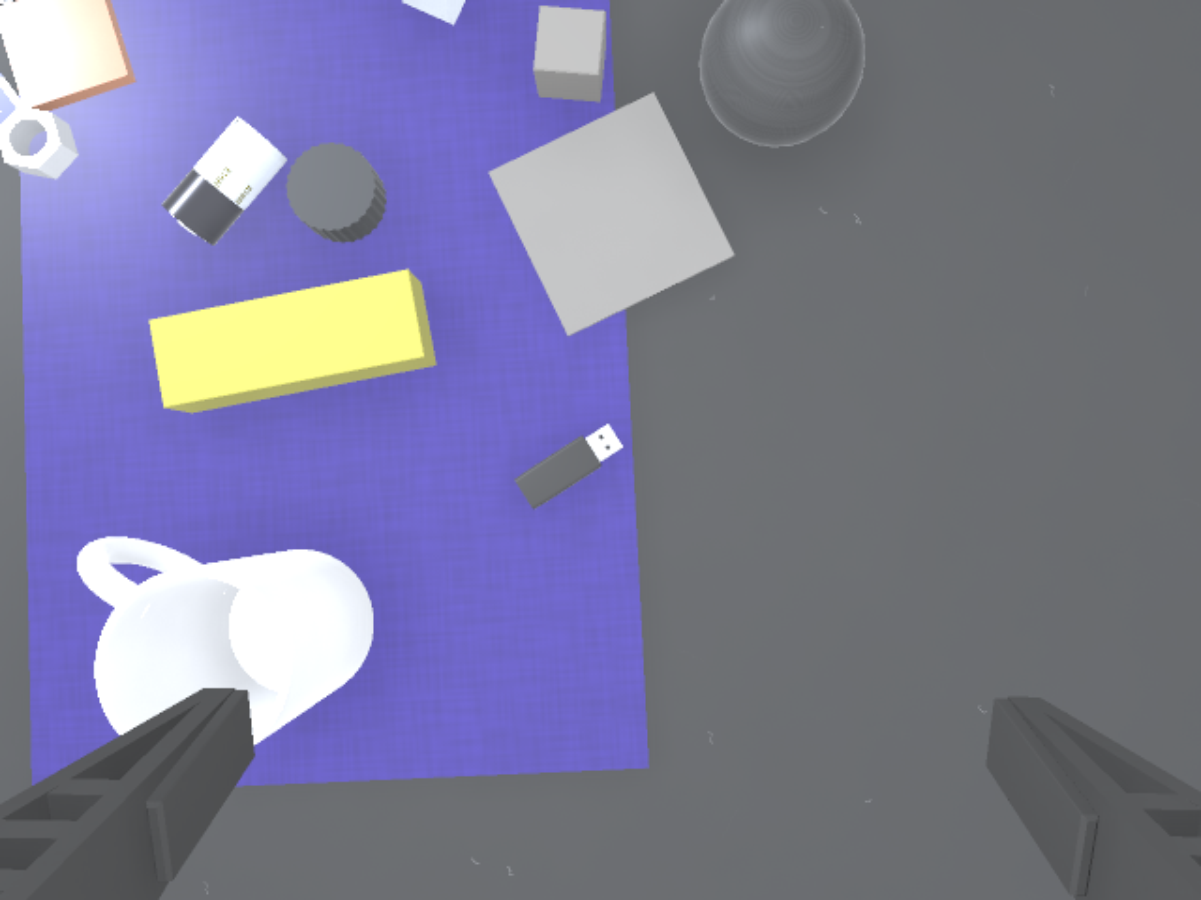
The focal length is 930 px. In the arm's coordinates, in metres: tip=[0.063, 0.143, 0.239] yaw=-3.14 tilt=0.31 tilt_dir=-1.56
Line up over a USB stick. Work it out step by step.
USB stick: pixel (567, 465)
Where the gripper would land: (619, 565)
Offset right in the image: about -0.023 m
Offset up in the image: about 0.043 m
Image right, in the arm's axes = (cos(yaw), sin(yaw)) = (cos(-3.14), sin(-3.14)) = (-1.000, -0.002)
Image up, in the arm's axes = (-sin(yaw), cos(yaw)) = (0.002, -1.000)
Move = offset right * image right + offset up * image up = -0.023 * (-1.000, -0.002) + 0.043 * (0.002, -1.000) = (0.023, -0.043) m
Goal = tip + move = (0.063, 0.143) + (0.023, -0.043) = (0.086, 0.100) m
Length of the move = sqrt(0.023^2 + (-0.043)^2) = 0.049 m
Lined up before the move (within 0.02 m)? 0.049 >= 0.02, so no
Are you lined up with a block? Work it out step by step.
Block: pixel (291, 342)
Where the gripper would land: (619, 565)
Offset right in the image: about -0.137 m
Offset up in the image: about 0.092 m
Image right, in the arm's axes = (cos(yaw), sin(yaw)) = (cos(-3.14), sin(-3.14)) = (-1.000, -0.002)
Image up, in the arm's axes = (-sin(yaw), cos(yaw)) = (0.002, -1.000)
Move = offset right * image right + offset up * image up = -0.137 * (-1.000, -0.002) + 0.092 * (0.002, -1.000) = (0.137, -0.092) m
Goal = tip + move = (0.063, 0.143) + (0.137, -0.092) = (0.200, 0.051) m
Length of the move = sqrt(0.137^2 + (-0.092)^2) = 0.165 m
Lined up (within 0.02 m)? 0.165 >= 0.02, so no
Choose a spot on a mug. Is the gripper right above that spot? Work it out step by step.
Mug: pixel (224, 630)
Where the gripper would land: (619, 565)
Offset right in the image: about -0.168 m
Offset up in the image: about -0.030 m
Image right, in the arm's axes = (cos(yaw), sin(yaw)) = (cos(-3.14), sin(-3.14)) = (-1.000, -0.002)
Image up, in the arm's axes = (-sin(yaw), cos(yaw)) = (0.002, -1.000)
Move = offset right * image right + offset up * image up = -0.168 * (-1.000, -0.002) + (-0.030) * (0.002, -1.000) = (0.168, 0.030) m
Goal = tip + move = (0.063, 0.143) + (0.168, 0.030) = (0.231, 0.173) m
Length of the move = sqrt(0.168^2 + 0.030^2) = 0.171 m
Lined up (within 0.02 m)? 0.171 >= 0.02, so no
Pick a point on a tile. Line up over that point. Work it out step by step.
Tile: pixel (610, 214)
Where the gripper would land: (619, 565)
Offset right in the image: about -0.006 m
Offset up in the image: about 0.154 m
Image right, in the arm's axes = (cos(yaw), sin(yaw)) = (cos(-3.14), sin(-3.14)) = (-1.000, -0.002)
Image up, in the arm's axes = (-sin(yaw), cos(yaw)) = (0.002, -1.000)
Move = offset right * image right + offset up * image up = -0.006 * (-1.000, -0.002) + 0.154 * (0.002, -1.000) = (0.006, -0.154) m
Goal = tip + move = (0.063, 0.143) + (0.006, -0.154) = (0.069, -0.011) m
Length of the move = sqrt(0.006^2 + (-0.154)^2) = 0.154 m
Lined up before the move (within 0.02 m)? 0.154 >= 0.02, so no
